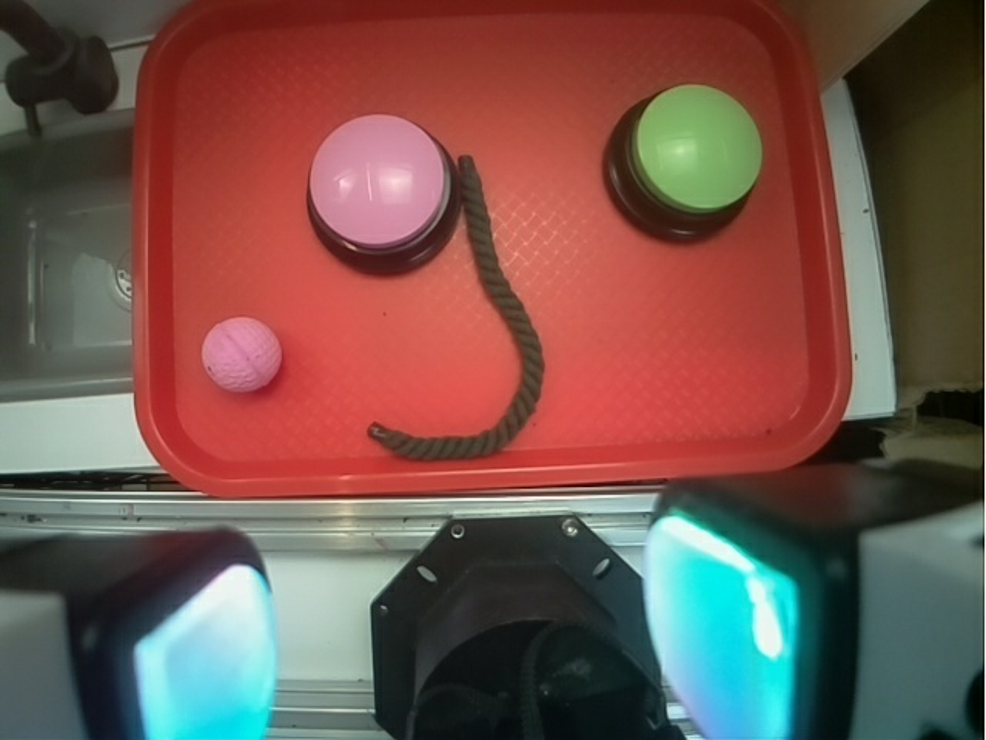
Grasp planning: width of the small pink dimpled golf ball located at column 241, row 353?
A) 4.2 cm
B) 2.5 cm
A
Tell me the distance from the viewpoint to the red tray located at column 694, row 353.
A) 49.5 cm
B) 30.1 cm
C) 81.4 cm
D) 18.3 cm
B
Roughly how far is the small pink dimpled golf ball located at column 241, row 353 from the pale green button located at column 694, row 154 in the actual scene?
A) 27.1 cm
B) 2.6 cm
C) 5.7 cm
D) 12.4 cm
A
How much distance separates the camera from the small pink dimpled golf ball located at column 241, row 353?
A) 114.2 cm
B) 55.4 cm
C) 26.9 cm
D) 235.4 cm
C
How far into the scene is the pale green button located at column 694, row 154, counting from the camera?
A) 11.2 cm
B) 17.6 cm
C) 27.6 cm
C
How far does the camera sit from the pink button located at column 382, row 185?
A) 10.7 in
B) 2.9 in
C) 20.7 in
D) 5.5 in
A
